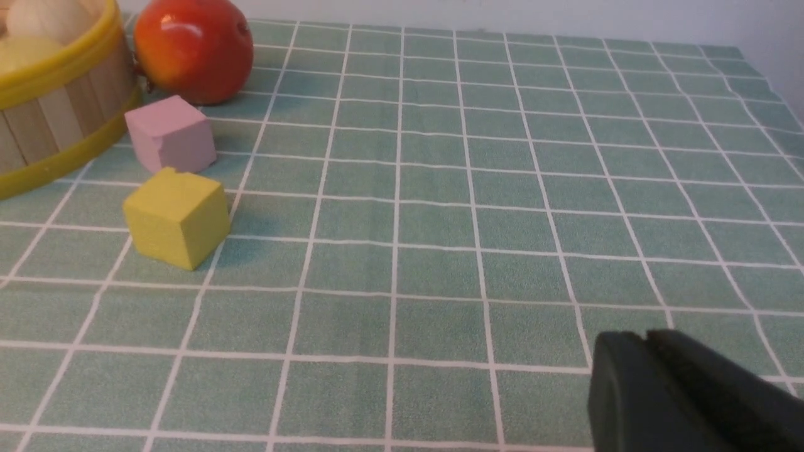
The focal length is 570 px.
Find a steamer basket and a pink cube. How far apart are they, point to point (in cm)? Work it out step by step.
Steamer basket: at (68, 98), depth ≈ 33.4 cm
Pink cube: at (168, 124), depth ≈ 33.8 cm
Gap in the image plane ≈ 5.9 cm
Depth gap = 33.8 - 33.4 = 0.4 cm
Straight-line distance = √(gap in the image plane² + depth gap²) = √(5.9² + 0.4²) = 5.9 cm
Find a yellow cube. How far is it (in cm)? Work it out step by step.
Pixel: (174, 209)
Edge pixels: (161, 260), (191, 173)
Size in pixels = √((191 - 161)² + (260 - 173)²) = 92 px
Real size ≈ 4.8 cm
Distance from the camera = focal length · real size / size in pixels = 570 · 4.8 / 92 = 29.7 cm
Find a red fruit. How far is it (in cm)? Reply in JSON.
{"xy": [193, 43], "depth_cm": 37.0}
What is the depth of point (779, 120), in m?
0.459
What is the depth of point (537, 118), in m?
0.438
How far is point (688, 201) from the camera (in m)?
0.373
